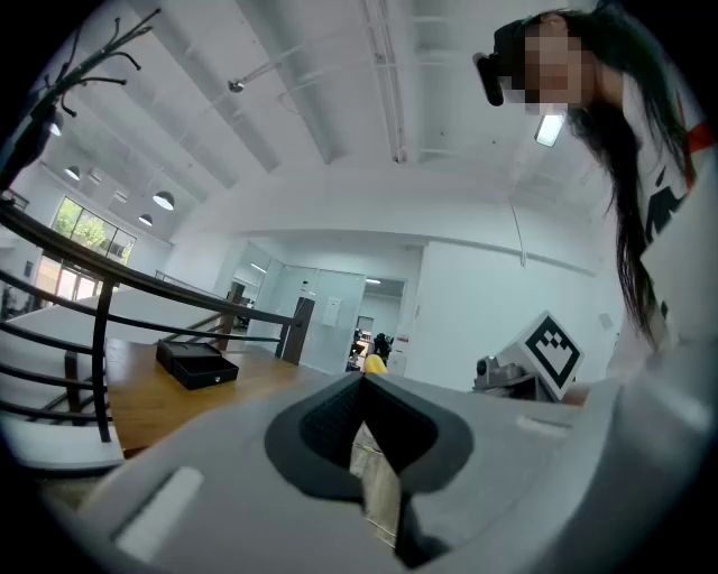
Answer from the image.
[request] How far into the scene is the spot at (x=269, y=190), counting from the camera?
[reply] 8.7 ft
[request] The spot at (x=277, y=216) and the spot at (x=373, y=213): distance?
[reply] 4.9 ft
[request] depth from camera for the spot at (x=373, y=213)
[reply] 6.2 ft
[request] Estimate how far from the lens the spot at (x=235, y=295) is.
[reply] 7.3 ft
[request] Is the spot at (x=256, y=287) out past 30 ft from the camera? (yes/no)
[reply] no
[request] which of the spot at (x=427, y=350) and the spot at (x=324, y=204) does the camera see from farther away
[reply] the spot at (x=324, y=204)
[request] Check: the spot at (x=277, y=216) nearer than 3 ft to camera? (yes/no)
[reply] no
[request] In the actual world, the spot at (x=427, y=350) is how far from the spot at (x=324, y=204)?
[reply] 7.1 ft
